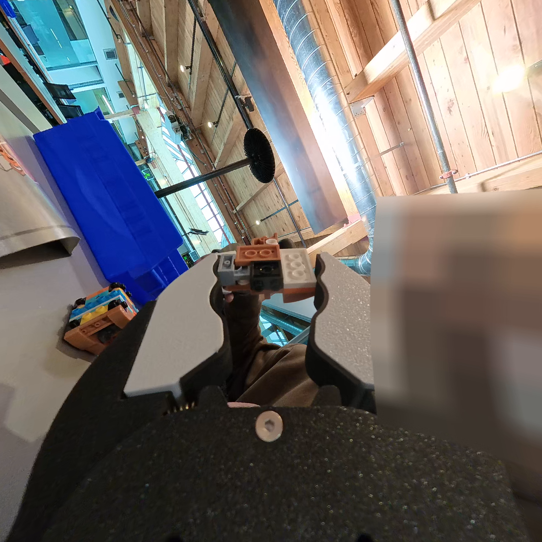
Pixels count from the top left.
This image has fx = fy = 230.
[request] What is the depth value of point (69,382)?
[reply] 120 mm
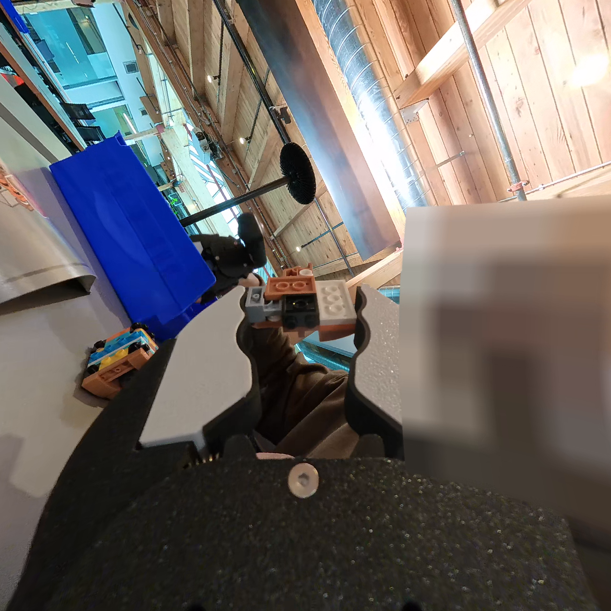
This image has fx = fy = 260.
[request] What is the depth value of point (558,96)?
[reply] 1667 mm
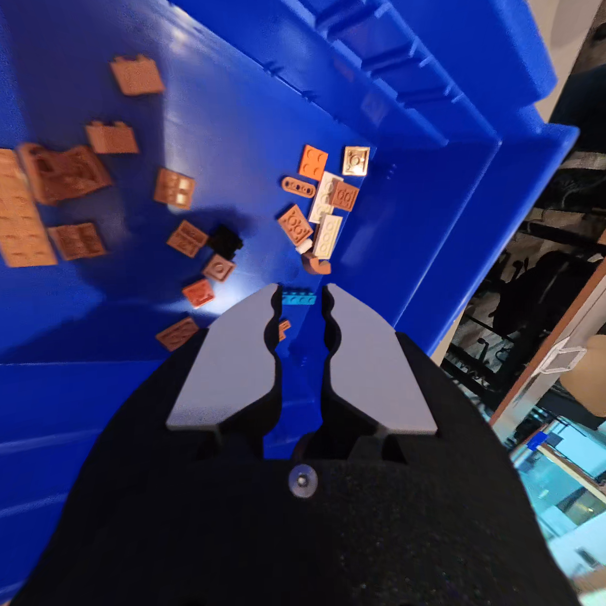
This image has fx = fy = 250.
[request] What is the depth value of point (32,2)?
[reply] 88 mm
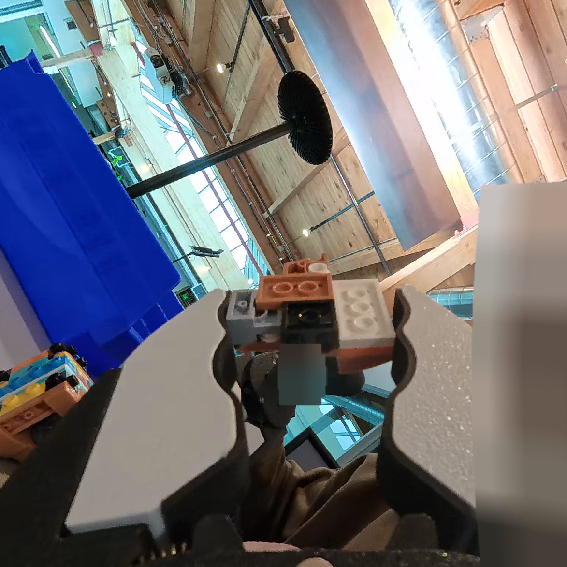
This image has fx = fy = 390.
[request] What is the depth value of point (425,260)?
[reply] 2312 mm
